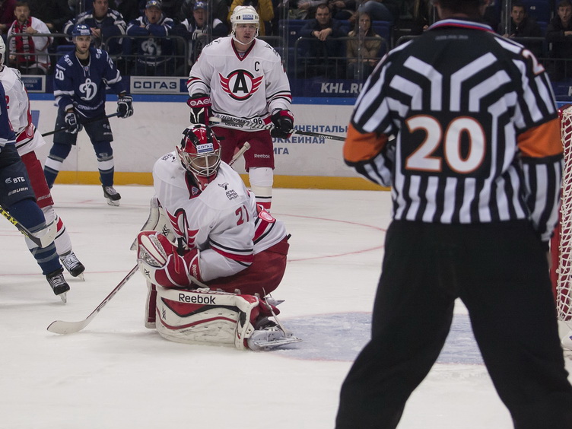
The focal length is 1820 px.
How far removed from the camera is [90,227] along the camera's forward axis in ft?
42.7

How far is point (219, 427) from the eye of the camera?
190 inches

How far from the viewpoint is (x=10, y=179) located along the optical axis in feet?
26.5

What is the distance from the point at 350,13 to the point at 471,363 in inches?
471

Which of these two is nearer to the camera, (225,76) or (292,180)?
(225,76)

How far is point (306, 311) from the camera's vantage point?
25.5ft

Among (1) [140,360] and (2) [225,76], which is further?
(2) [225,76]

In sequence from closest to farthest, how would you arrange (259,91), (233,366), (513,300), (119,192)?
(513,300)
(233,366)
(259,91)
(119,192)

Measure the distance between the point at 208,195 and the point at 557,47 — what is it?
11119 mm

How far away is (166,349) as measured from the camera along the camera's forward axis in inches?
257

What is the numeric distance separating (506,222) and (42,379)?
9.31ft

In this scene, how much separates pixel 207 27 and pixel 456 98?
48.9ft

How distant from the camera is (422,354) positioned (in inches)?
134

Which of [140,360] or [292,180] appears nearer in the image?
[140,360]

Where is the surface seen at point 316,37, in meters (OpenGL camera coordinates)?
(0.30, 1.71, -17.63)

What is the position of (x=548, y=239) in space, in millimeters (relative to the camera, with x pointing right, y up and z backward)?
(478, -46, -3328)

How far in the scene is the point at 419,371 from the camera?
135 inches

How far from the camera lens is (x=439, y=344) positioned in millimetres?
3425

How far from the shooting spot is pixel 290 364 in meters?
6.09

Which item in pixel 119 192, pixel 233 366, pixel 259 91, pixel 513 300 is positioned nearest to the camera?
pixel 513 300

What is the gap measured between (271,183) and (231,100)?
61 cm

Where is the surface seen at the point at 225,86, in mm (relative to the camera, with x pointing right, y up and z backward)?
(-386, 819, -11659)

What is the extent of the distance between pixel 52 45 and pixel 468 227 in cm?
1605
